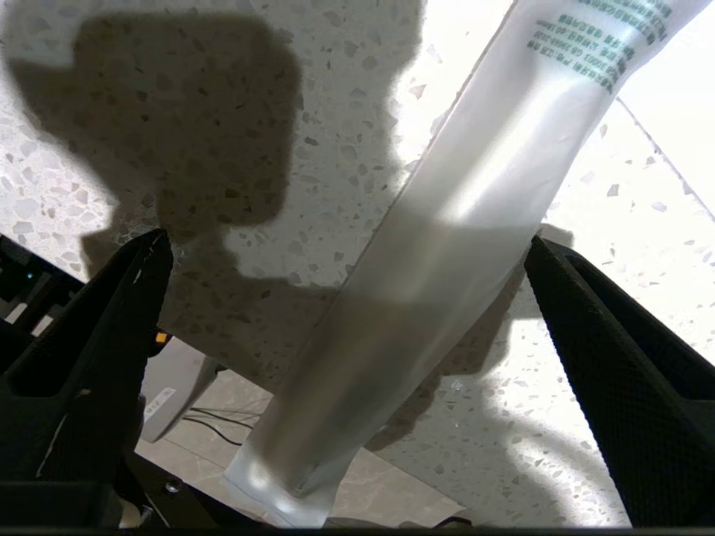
- distance the spot at column 605, row 89 and the frosted white sachet at column 472, row 216
Use inches.
= 1.5
- Calculate the distance from the spot at column 648, row 418 to the spot at column 294, row 251. Use inches.
= 3.5
- am i right that the frosted white sachet at column 472, row 216 is further from camera than the spot at column 627, row 28
= yes
- Would you say the spot at column 648, row 418 lies more than 1.8 inches from where the camera is?
= yes
- As seen in the photo, which lies farther from the camera: the spot at column 294, row 251 or the spot at column 558, row 141?
= spot at column 294, row 251
- What's the as-the-crow-flies distance from the spot at column 117, row 166 to the spot at column 488, row 167 in inches?
= 3.6
